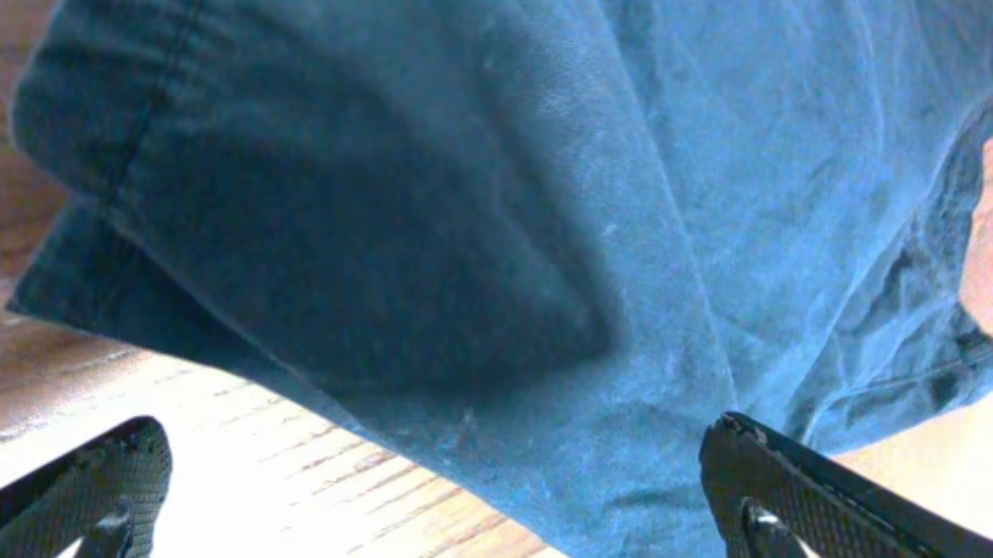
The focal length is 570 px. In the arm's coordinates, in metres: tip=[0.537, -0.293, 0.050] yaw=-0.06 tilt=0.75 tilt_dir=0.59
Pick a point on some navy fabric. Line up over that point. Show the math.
Navy fabric: at (525, 184)
Spot straight below the gripper: (323, 386)
Gap right in the picture ≈ 0.046 m
Gap up in the picture ≈ 0.047 m
Picture right, in the arm's axes = (cos(yaw), sin(yaw)) = (cos(-0.06), sin(-0.06)) = (0.998, -0.060)
Picture up, in the arm's axes = (-sin(yaw), cos(yaw)) = (0.060, 0.998)
Move = gap right × picture right + gap up × picture up = 0.046 × (0.998, -0.060) + 0.047 × (0.060, 0.998) = (0.049, 0.044) m
Goal = tip + move = (0.537, -0.293) + (0.049, 0.044) = (0.586, -0.249) m
Length of the move = √(0.049² + 0.044²) = 0.066 m
Lined up before moving (within 0.02 m)? 0.066 ≥ 0.02, so no
